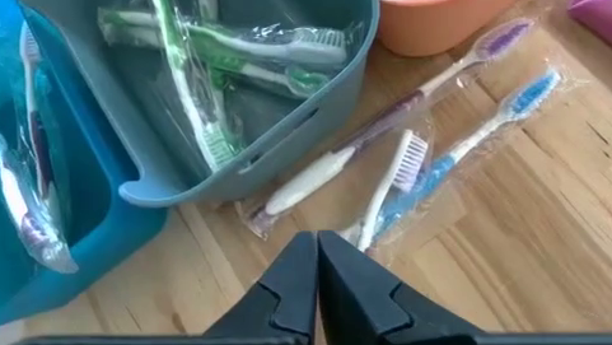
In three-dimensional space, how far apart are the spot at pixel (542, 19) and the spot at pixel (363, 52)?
13.0 centimetres

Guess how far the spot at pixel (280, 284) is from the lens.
7.3 centimetres

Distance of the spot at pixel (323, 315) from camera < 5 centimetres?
Nope

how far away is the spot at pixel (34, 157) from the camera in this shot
25.7 centimetres

